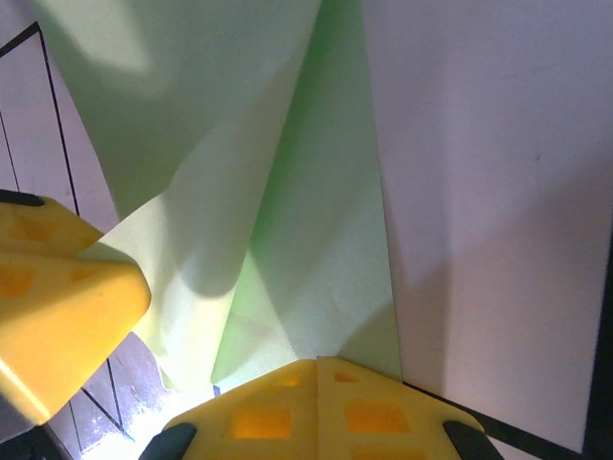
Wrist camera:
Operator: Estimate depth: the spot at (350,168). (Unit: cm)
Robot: 7.6 centimeters
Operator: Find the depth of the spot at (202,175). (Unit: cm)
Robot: 9.7 centimeters
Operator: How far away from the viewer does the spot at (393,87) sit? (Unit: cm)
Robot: 6.6 centimeters
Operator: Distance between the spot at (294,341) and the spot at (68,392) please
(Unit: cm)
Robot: 5.7 centimeters
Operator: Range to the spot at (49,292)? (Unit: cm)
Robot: 8.8 centimeters
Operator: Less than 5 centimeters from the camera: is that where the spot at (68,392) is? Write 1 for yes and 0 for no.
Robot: 0
